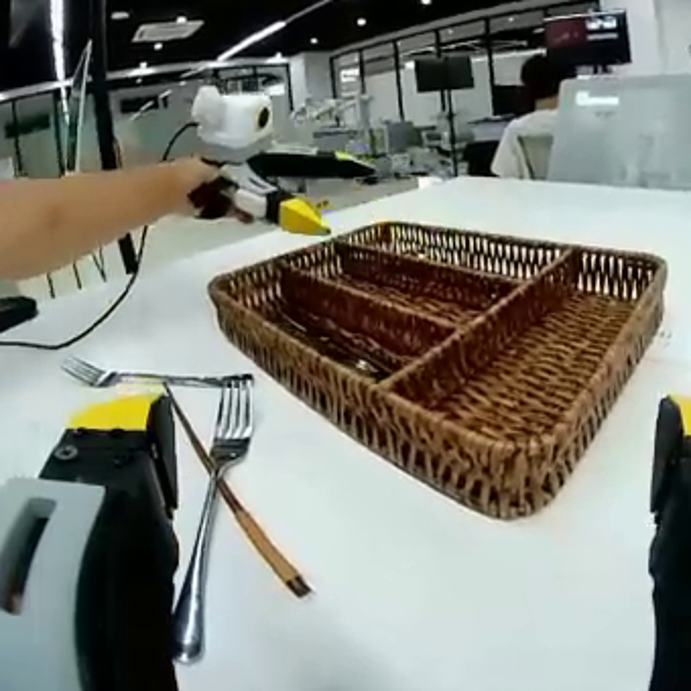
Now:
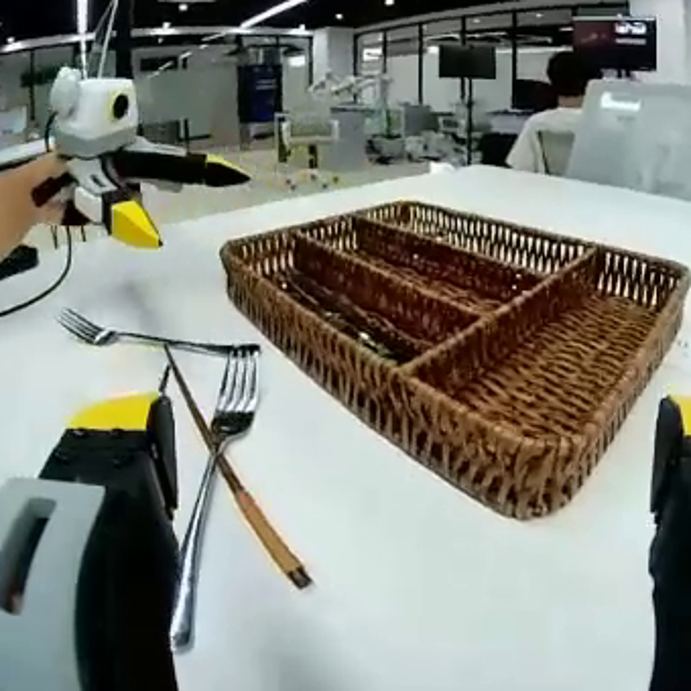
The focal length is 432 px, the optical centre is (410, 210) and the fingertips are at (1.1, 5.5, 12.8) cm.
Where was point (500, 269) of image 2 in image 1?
[478, 279]
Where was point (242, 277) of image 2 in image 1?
[231, 311]
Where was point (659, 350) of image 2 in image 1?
[637, 344]
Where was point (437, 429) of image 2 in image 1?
[418, 439]
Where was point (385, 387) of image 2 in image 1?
[367, 403]
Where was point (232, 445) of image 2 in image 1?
[231, 469]
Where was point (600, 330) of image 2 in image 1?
[581, 329]
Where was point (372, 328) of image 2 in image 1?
[360, 349]
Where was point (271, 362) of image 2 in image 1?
[264, 390]
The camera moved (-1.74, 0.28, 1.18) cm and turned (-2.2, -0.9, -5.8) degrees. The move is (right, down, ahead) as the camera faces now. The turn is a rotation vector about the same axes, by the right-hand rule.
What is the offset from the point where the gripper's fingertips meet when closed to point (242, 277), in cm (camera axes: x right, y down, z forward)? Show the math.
Match in image 1: (231, 311)
Lens distortion: too large to triangulate
Depth by eye ≈ 33.3 cm
Right of the camera ≈ -13.8 cm
Down from the camera ≈ 5.5 cm
Offset = (right, down, depth) − fingertips = (-13.8, 5.5, 33.3) − (1.1, 5.5, 12.8) = (-14.9, 0.0, 20.5) cm
Would closing now pinch that exact spot? no
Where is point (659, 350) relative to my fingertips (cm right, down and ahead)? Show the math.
Match in image 1: (637, 344)
Lens distortion: too large to triangulate
Depth by eye ≈ 23.8 cm
Right of the camera ≈ 16.4 cm
Down from the camera ≈ 9.2 cm
Offset = (right, down, depth) − fingertips = (16.4, 9.2, 23.8) − (1.1, 5.5, 12.8) = (15.3, 3.7, 11.0) cm
Would closing now pinch that exact spot? no
